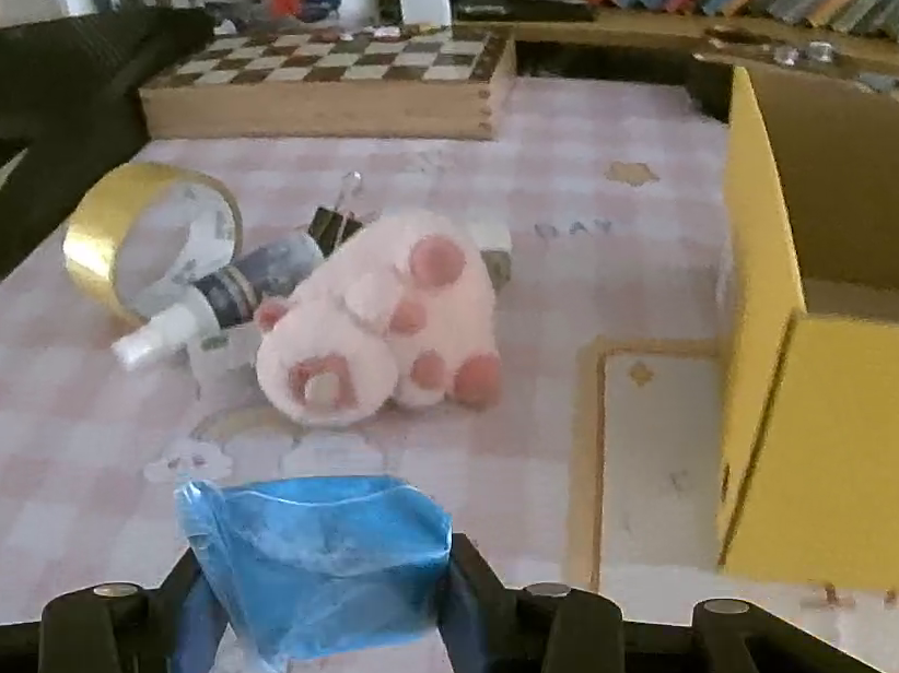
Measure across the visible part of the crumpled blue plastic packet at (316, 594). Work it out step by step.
True size ≈ 2.9 cm
Endpoints: (313, 478), (318, 658)
Size in the image = sqrt((318 - 313)^2 + (658 - 478)^2) = 180 px
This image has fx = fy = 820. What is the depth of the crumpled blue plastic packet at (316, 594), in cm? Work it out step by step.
Distance from the camera = focal length * true size / size in the image = 820 * 2.9 / 180 = 13.2 cm
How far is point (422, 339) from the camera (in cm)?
33.3
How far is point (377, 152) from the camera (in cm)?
58.0
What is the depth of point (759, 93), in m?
0.346
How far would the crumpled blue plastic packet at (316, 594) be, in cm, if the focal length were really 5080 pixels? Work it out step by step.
Distance from the camera = focal length * true size / size in the image = 5080 * 2.9 / 180 = 81.8 cm
